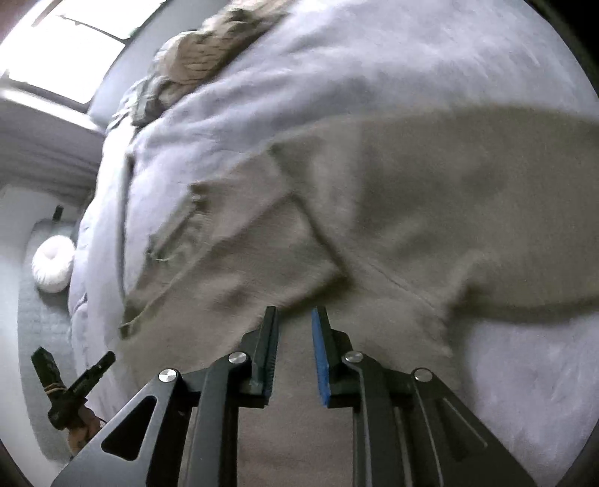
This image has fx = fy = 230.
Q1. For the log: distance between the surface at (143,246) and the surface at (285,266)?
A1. Straight line: 0.317 m.

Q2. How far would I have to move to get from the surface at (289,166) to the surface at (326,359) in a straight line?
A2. It's about 0.155 m.

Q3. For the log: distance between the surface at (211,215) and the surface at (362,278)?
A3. I get 0.163 m.

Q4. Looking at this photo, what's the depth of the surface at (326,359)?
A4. Roughly 0.076 m.

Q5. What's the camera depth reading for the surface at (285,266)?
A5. About 0.170 m from the camera.

